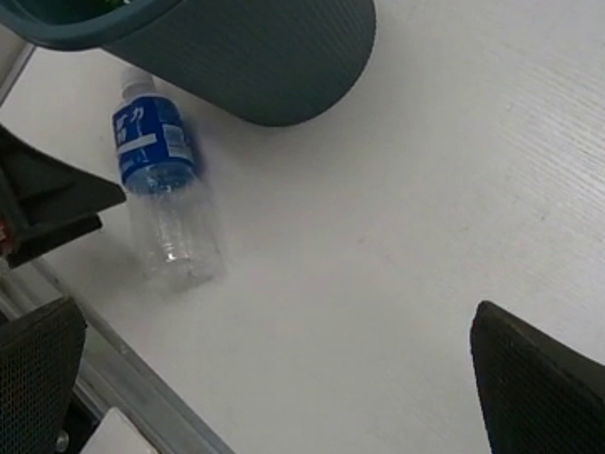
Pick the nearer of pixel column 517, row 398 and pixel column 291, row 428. Pixel column 517, row 398 is closer.
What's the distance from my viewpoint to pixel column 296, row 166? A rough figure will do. 22 inches.
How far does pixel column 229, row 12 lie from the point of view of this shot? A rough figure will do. Close to 15 inches.
